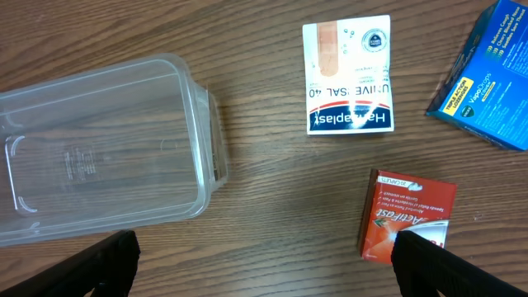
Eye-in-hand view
- According to the camera on the gripper, do we move up or down to point at the blue box at column 481, row 99?
A) down B) up
- B)
- How far are the tips of the gripper jaws from the red box at column 409, row 200?
A) 8.1 inches B) 4.3 inches
- A)
- For alignment with the blue box at column 481, row 99, would you move the gripper left or right?
A) right B) left
- A)
- Euclidean distance, fingertips → the container at column 114, row 161?
A) 5.5 inches B) 2.6 inches C) 11.8 inches
- C)
- How far must the end effector move forward until its tips are level with the blue box at column 481, row 99?
A) 4.2 inches B) 2.7 inches C) 6.4 inches
- C)
